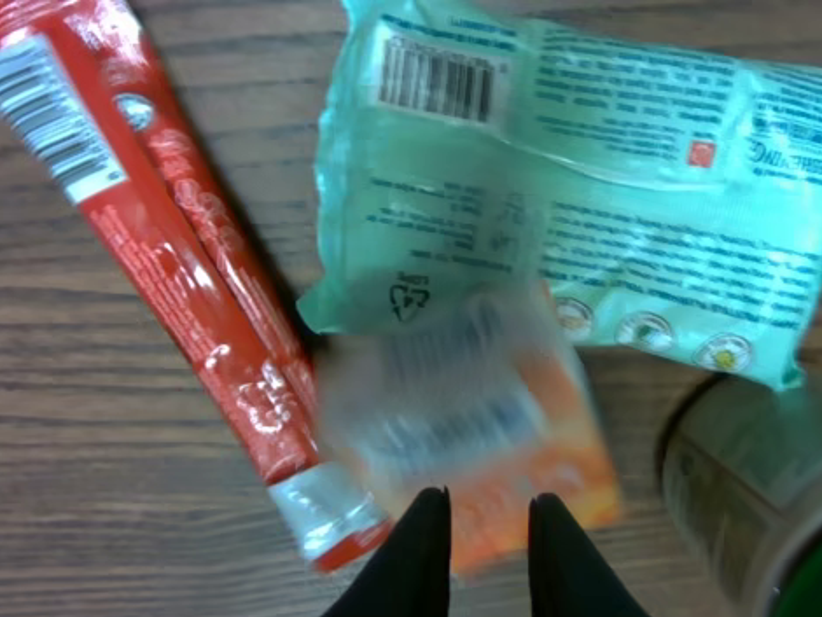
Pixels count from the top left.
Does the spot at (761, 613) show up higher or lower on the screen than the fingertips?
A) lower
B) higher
A
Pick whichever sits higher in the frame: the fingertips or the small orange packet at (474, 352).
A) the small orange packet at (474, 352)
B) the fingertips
A
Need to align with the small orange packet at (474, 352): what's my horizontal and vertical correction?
Left by 4 millimetres, then up by 14 millimetres.
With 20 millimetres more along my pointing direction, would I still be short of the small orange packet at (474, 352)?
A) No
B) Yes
B
